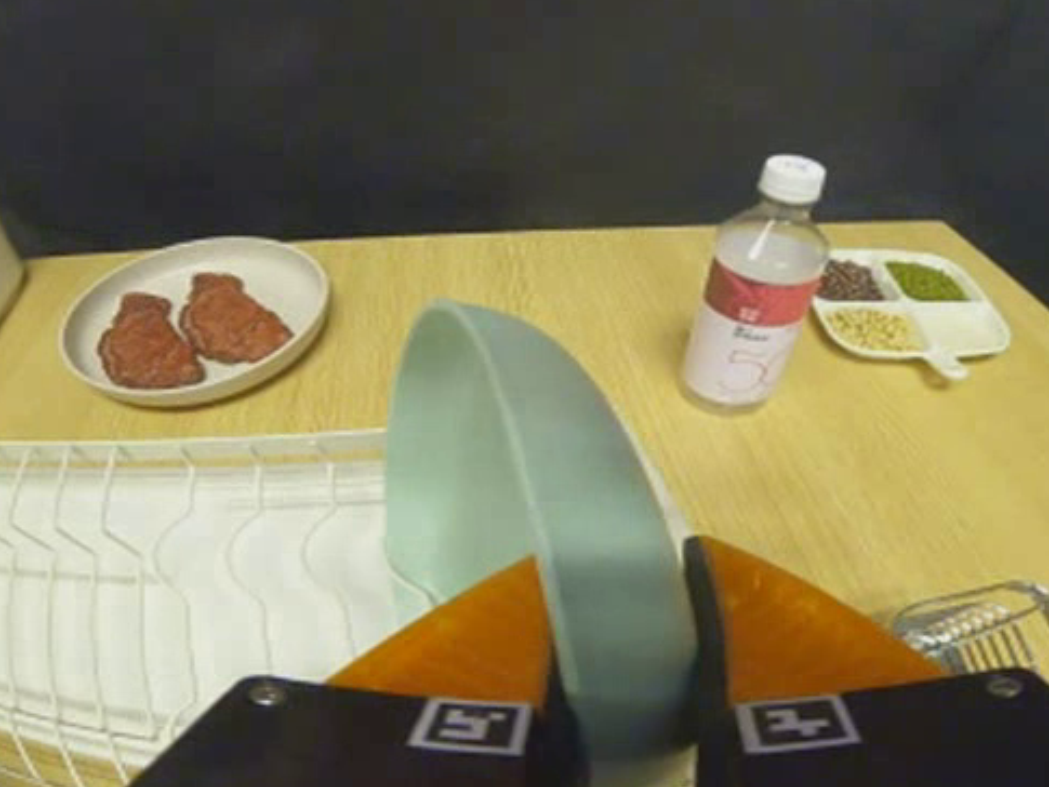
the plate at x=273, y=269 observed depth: 20 in
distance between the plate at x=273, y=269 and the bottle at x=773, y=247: 15 in
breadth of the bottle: 2 in
